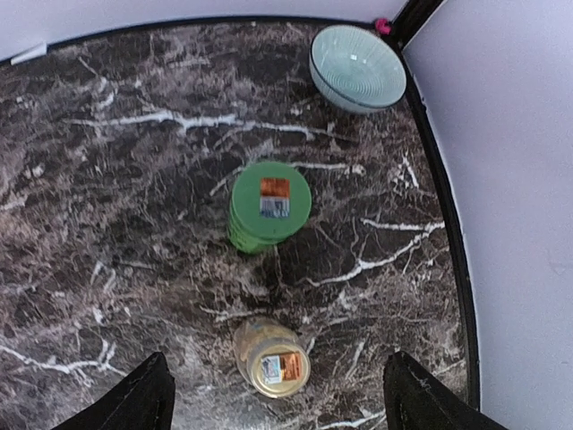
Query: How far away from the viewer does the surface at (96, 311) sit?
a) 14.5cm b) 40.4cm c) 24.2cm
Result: c) 24.2cm
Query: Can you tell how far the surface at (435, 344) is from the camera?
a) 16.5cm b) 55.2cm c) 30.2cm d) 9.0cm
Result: c) 30.2cm
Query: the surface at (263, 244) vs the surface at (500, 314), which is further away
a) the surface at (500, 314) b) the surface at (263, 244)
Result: a) the surface at (500, 314)
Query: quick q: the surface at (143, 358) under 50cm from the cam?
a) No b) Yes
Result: b) Yes
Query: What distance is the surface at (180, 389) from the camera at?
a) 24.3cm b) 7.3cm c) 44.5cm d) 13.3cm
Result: a) 24.3cm
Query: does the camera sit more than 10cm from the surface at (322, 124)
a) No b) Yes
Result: b) Yes
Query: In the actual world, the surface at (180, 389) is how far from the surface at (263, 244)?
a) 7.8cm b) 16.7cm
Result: b) 16.7cm
